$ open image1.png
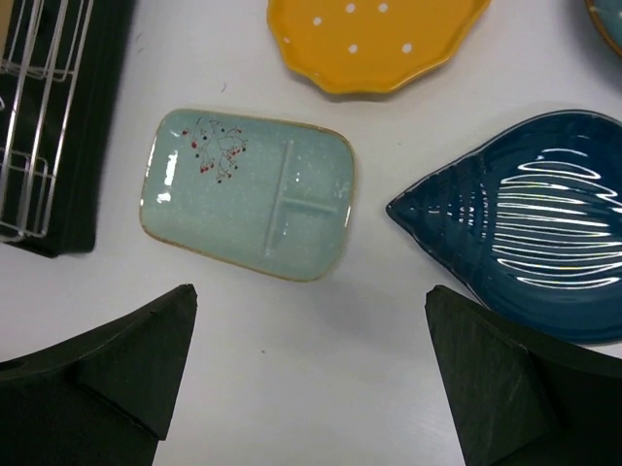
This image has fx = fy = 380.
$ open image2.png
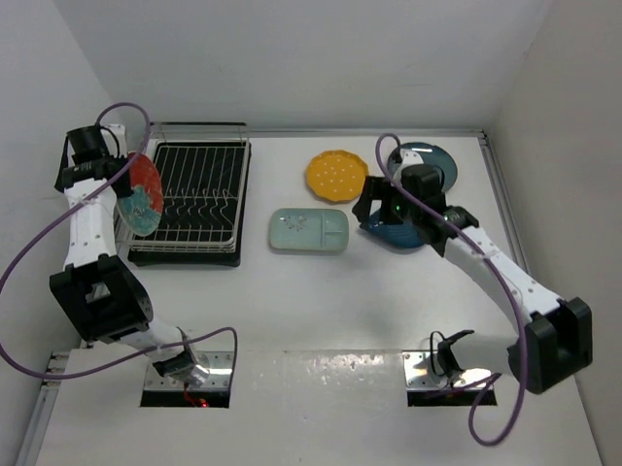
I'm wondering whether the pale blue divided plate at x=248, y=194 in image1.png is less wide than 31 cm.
yes

